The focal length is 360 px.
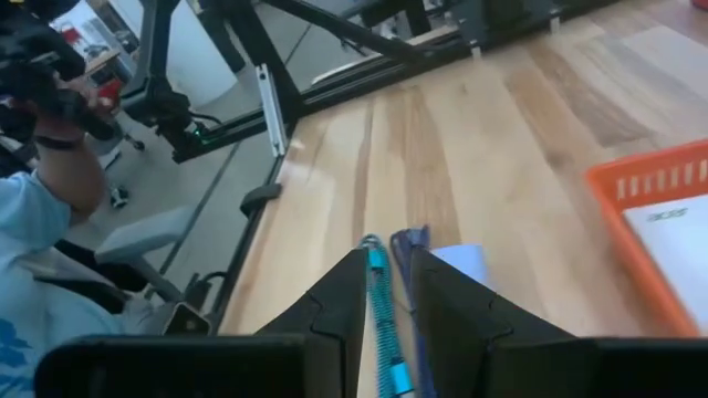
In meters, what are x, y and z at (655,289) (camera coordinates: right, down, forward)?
(0.141, 0.041, 0.167)

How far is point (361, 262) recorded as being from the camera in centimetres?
9.4

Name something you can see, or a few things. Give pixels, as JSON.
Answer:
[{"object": "cable", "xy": [381, 321]}, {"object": "person", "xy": [45, 189]}]

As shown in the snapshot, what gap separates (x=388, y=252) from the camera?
0.31 m

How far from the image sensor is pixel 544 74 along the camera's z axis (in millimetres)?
420

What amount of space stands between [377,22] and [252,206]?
597mm

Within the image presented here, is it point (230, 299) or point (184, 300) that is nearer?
point (184, 300)

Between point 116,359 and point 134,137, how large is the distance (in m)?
4.28

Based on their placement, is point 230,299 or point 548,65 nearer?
point 230,299

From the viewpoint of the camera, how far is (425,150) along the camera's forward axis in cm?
40.4

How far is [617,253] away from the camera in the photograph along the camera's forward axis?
0.23 metres

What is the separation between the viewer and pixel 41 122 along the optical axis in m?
0.46

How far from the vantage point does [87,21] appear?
347.8cm

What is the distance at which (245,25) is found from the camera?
1.737 feet

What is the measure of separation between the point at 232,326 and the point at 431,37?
1.791 feet

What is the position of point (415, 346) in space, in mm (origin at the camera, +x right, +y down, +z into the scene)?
(40, 95, 236)

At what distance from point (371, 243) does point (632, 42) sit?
37.5cm

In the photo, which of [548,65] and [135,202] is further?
[135,202]
